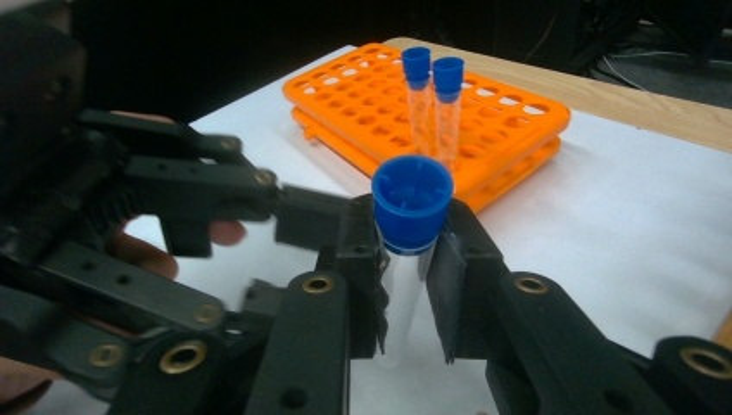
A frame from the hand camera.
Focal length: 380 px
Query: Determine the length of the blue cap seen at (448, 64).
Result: It's 22 millimetres long.
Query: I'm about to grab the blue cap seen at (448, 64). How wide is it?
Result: The blue cap seen at (448, 64): about 14 millimetres.
